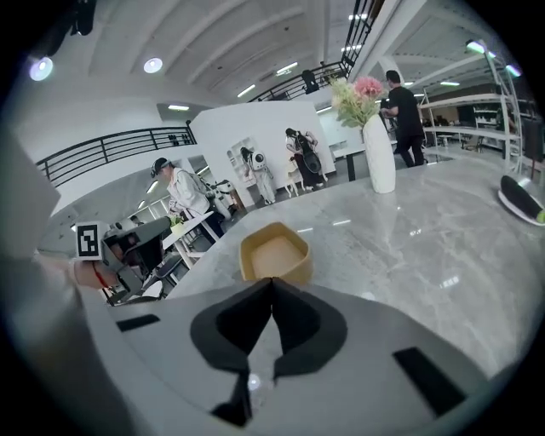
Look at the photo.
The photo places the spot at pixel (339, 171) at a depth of 328.1cm.
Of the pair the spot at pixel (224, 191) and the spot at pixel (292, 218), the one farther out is the spot at pixel (224, 191).
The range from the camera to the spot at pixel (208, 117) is 323.4cm.
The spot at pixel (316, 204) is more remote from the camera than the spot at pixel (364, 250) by 22.2cm.
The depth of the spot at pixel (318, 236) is 27.1cm.
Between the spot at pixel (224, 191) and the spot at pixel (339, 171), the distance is 342.3cm.
